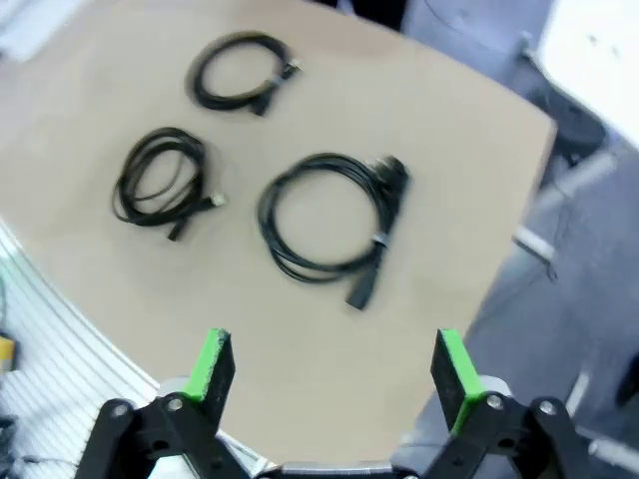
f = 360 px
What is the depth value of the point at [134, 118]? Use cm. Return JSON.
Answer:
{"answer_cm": 47.8}
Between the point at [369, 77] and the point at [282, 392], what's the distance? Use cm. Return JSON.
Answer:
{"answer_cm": 43.0}
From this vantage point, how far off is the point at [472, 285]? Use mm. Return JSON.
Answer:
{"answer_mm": 402}
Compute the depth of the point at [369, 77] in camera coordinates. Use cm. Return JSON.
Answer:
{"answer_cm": 46.8}
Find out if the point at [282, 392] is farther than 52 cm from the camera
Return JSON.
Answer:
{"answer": false}
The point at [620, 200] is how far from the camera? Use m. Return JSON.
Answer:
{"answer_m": 1.286}
